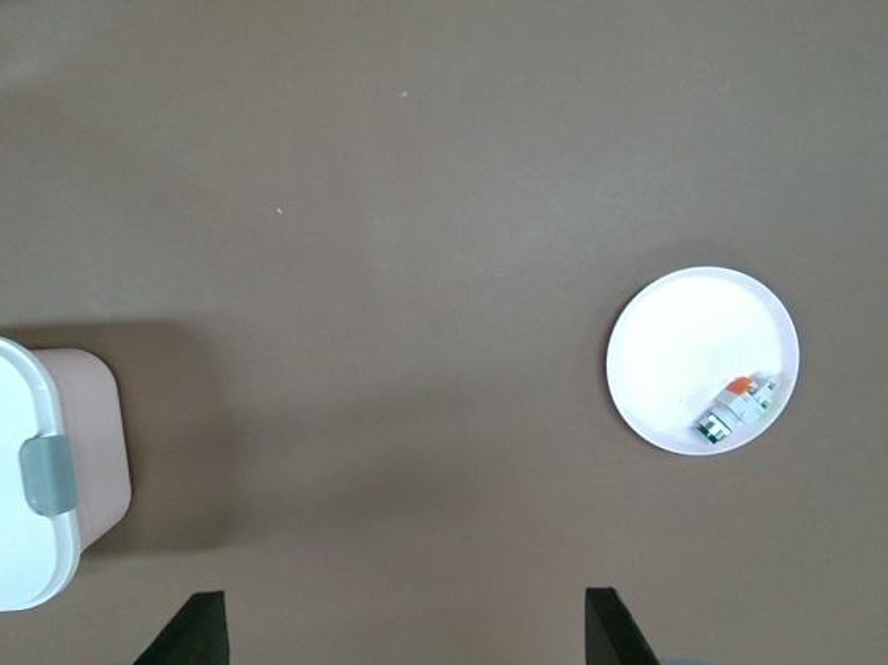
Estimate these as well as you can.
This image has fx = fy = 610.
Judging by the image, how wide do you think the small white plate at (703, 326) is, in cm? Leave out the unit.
18.5

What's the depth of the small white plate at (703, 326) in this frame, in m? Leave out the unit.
0.598

